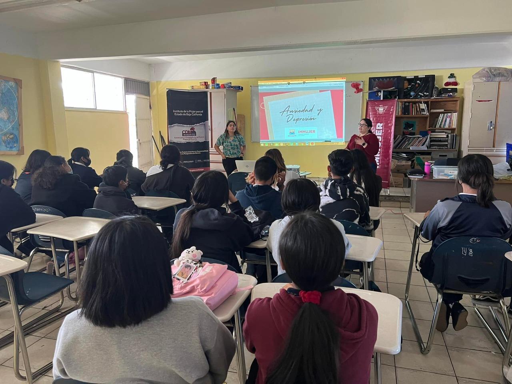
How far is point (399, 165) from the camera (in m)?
6.781
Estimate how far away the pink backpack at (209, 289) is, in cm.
131.0
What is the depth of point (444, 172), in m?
4.555
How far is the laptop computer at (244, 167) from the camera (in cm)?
455.9
